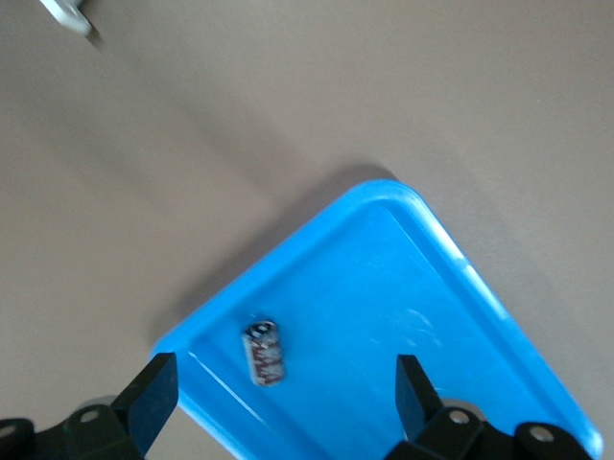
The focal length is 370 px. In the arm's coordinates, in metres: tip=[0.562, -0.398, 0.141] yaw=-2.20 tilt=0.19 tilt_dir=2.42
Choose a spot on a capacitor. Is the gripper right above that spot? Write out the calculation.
Capacitor: at (261, 337)
Spot straight below the gripper: (300, 262)
Error right in the image ≈ -0.032 m
Error up in the image ≈ -0.055 m
Image right, in the arm's axes = (cos(yaw), sin(yaw)) = (cos(-2.20), sin(-2.20)) = (-0.589, -0.808)
Image up, in the arm's axes = (-sin(yaw), cos(yaw)) = (0.808, -0.589)
Move = error right * image right + error up * image up = -0.032 * (-0.589, -0.808) + (-0.055) * (0.808, -0.589) = (-0.026, 0.058) m
Target = tip + move = (0.562, -0.398) + (-0.026, 0.058) = (0.536, -0.340) m
Length of the move = sqrt((-0.026)^2 + 0.058^2) = 0.064 m
Lined up (within 0.02 m)? 0.064 >= 0.02, so no
